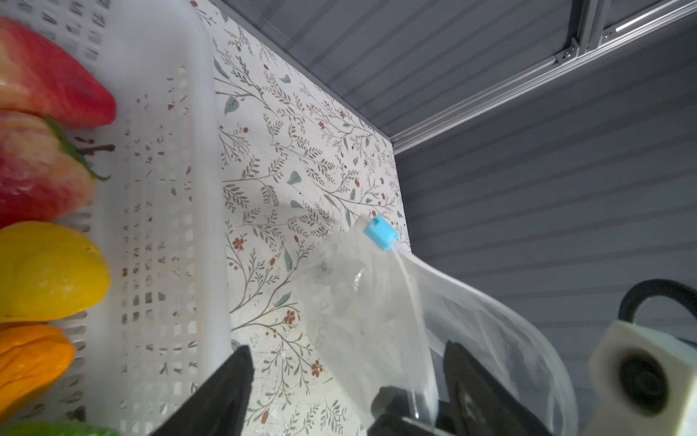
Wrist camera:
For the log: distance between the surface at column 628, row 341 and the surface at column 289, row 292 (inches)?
roughly 11.4 inches
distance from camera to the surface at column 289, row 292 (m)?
roughly 0.313 meters
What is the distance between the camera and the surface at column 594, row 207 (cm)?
roughly 48.9 centimeters
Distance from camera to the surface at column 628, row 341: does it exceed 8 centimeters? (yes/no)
yes
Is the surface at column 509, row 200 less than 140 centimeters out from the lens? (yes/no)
yes
